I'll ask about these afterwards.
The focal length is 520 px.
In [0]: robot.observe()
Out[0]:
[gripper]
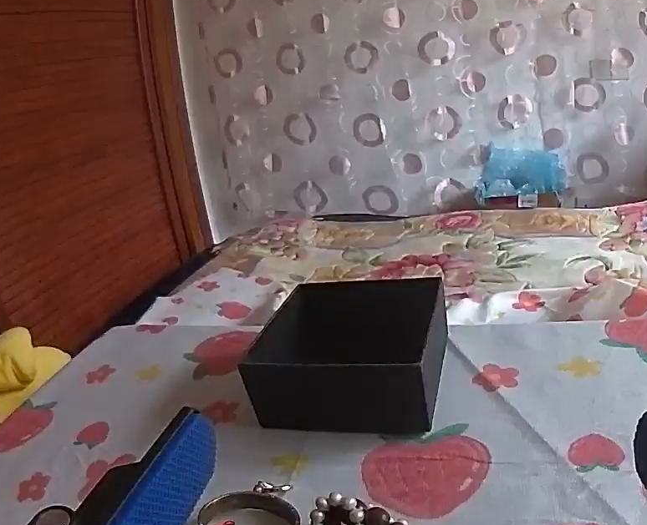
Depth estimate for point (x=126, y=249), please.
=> 1.31 metres
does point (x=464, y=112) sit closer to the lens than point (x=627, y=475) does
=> nope
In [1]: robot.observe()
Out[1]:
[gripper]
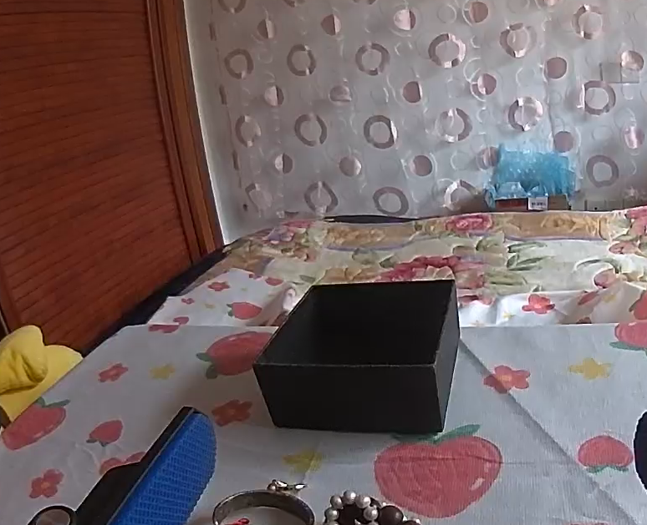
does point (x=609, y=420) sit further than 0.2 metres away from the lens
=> yep
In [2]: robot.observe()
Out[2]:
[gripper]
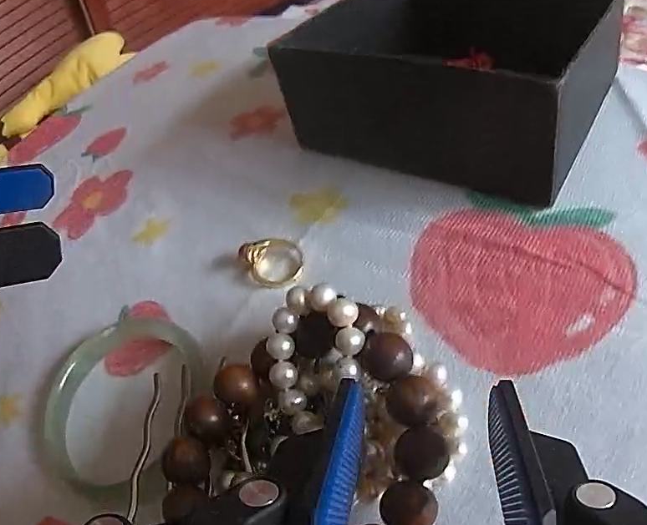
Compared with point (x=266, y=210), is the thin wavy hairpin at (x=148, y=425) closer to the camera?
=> yep
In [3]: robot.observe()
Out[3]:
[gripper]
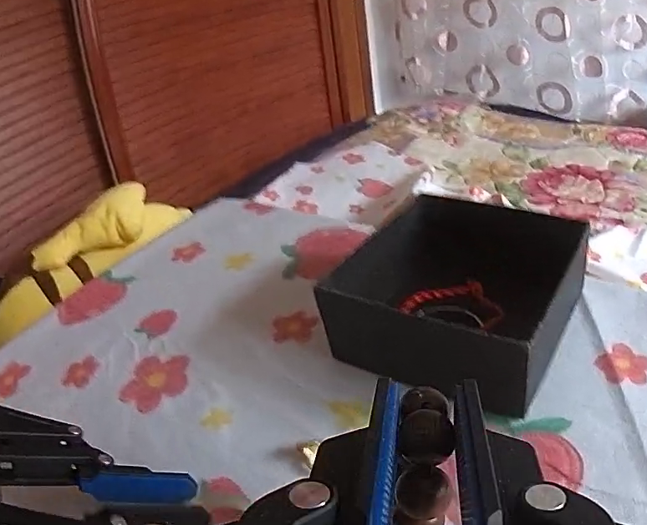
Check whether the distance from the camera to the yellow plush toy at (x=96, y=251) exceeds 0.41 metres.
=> yep
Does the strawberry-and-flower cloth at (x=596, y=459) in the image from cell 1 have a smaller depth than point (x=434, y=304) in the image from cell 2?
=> nope
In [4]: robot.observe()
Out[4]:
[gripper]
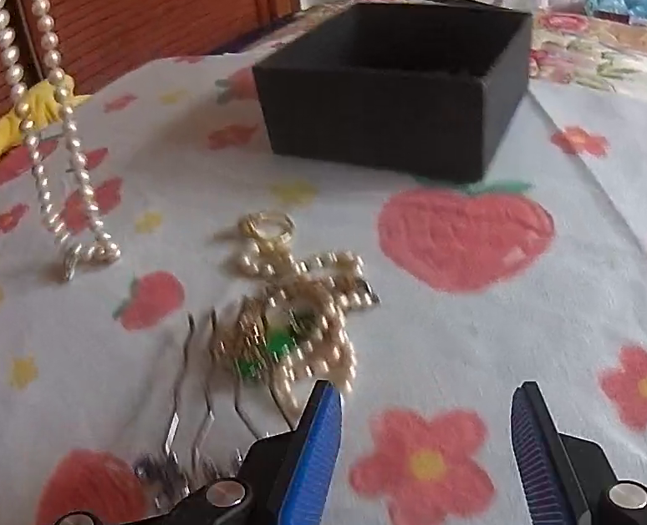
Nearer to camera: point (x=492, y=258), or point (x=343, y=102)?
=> point (x=492, y=258)
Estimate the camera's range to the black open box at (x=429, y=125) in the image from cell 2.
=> 0.19 metres
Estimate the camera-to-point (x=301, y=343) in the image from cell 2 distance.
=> 0.14 metres
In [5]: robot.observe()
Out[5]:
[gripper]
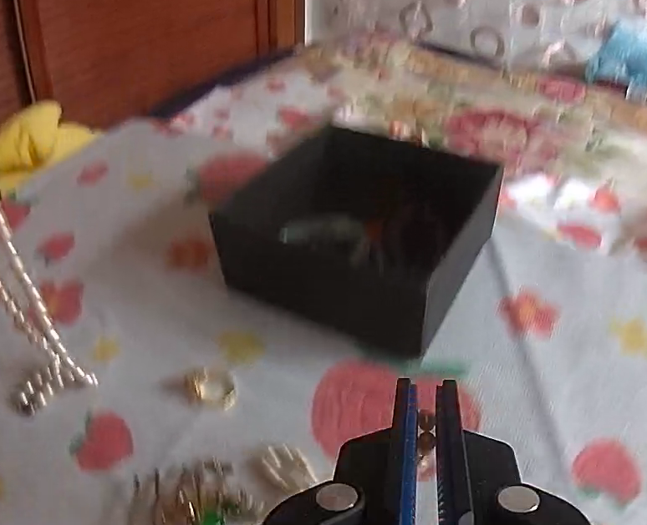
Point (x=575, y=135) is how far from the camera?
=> 1.05 metres
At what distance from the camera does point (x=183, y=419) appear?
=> 0.24 metres
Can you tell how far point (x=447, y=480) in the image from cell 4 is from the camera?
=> 0.14 metres
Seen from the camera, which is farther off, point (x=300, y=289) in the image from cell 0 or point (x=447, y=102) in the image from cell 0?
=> point (x=447, y=102) in the image from cell 0
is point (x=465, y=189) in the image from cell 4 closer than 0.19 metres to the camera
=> nope
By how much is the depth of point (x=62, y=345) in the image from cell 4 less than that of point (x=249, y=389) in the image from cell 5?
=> 0.04 metres
